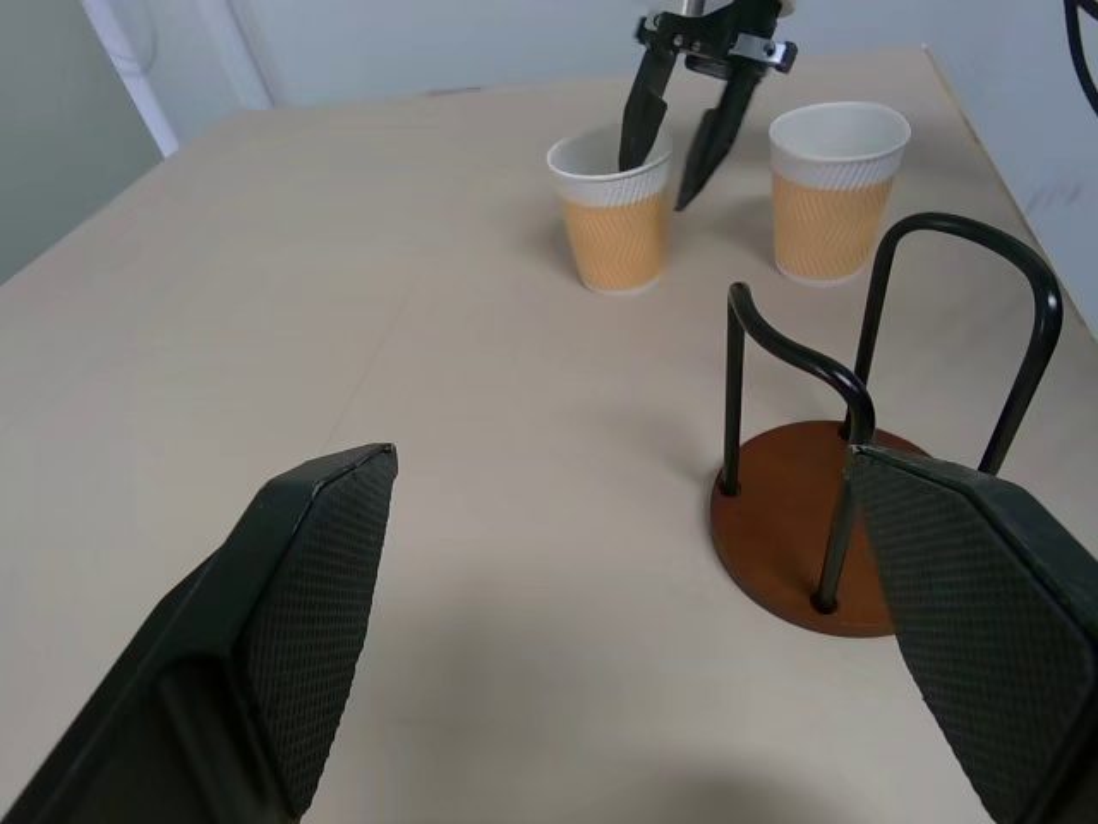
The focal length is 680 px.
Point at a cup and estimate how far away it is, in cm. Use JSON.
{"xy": [820, 198], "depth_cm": 35.8}
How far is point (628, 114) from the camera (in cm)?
36.1
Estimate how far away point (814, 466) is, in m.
0.294
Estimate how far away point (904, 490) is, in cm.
8.7
